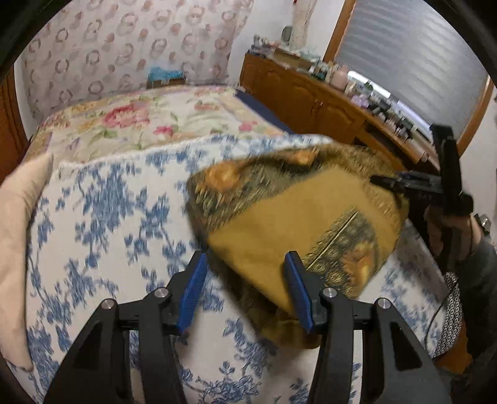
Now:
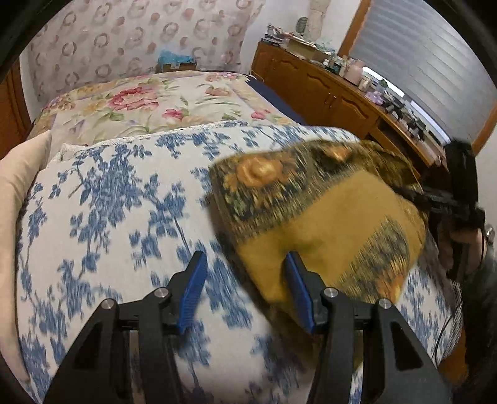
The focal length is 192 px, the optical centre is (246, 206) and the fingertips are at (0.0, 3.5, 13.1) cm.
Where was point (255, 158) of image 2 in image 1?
[221, 166]
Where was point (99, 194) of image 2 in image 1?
[99, 206]
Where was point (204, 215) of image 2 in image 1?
[184, 221]
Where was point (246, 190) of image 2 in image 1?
[212, 191]
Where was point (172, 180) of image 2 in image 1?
[159, 192]
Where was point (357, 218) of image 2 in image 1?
[323, 214]
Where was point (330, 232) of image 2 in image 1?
[293, 226]
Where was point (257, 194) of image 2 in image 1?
[221, 194]
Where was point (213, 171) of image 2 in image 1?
[189, 182]
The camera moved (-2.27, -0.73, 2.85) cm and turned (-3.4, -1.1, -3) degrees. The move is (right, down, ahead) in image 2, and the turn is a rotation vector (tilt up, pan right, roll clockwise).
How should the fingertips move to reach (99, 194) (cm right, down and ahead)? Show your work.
Same point in image 1: (99, 206)
Lens distortion: too large to triangulate
Depth ≈ 13.2 cm
Right of the camera ≈ -12.9 cm
Down from the camera ≈ -1.1 cm
From the fingertips = (right, down, depth) - fingertips = (-12.9, -1.1, 13.2) - (0.0, 3.5, 13.1) = (-12.9, -4.6, 0.1) cm
Between the fingers? no
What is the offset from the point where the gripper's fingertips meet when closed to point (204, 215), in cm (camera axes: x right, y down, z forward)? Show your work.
Same point in image 1: (184, 221)
Lens distortion: too large to triangulate
Depth ≈ 15.1 cm
Right of the camera = (x - centre x) · depth / focal length = (204 - 246) · 15.1 / 192 = -3.3 cm
Down from the camera = (y - centre y) · depth / focal length = (215 - 206) · 15.1 / 192 = 0.7 cm
From the fingertips = (right, down, depth) - fingertips = (-3.3, 0.7, 15.1) - (0.0, 3.5, 13.1) = (-3.3, -2.8, 2.0) cm
Between the fingers? no
